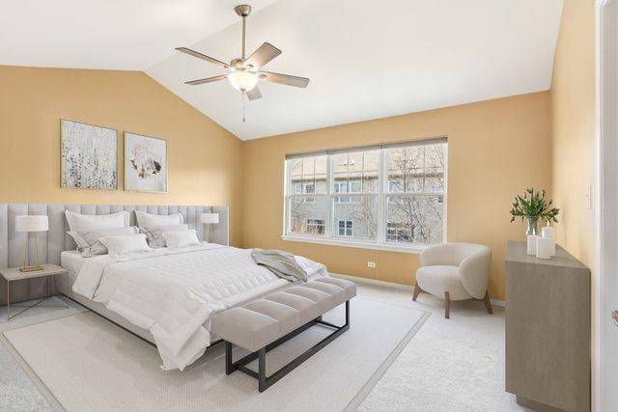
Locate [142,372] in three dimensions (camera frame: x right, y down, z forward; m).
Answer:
(-1.21, 1.21, 2.22)

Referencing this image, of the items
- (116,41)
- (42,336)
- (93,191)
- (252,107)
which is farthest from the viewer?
(252,107)

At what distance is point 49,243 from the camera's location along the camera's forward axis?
12.3 ft

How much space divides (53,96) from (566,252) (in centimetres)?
554

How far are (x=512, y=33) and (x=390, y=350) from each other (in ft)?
10.2

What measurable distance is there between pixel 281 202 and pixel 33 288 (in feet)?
12.0

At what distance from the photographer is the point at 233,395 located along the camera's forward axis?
2.00 metres

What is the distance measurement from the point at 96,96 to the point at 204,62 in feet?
5.17

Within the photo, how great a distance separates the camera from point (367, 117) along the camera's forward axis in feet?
15.5

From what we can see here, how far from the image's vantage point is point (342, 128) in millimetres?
5078

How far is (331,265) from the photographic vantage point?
519cm

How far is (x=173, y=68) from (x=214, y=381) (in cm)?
407

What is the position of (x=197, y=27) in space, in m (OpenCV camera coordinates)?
(-1.17, -1.88, 3.22)

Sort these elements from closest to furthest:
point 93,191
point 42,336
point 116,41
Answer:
point 42,336, point 116,41, point 93,191

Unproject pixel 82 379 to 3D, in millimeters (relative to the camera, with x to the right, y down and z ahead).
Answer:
(-1555, 1193, 2104)

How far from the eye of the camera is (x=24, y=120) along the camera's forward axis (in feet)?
11.8

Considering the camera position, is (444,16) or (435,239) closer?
(444,16)

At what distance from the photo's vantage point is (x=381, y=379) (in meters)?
2.19

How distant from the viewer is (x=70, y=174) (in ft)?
13.0

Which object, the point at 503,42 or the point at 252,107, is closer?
the point at 503,42

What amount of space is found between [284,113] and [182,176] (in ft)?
6.70

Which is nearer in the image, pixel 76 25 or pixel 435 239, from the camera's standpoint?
pixel 76 25

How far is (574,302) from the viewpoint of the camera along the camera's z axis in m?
1.73
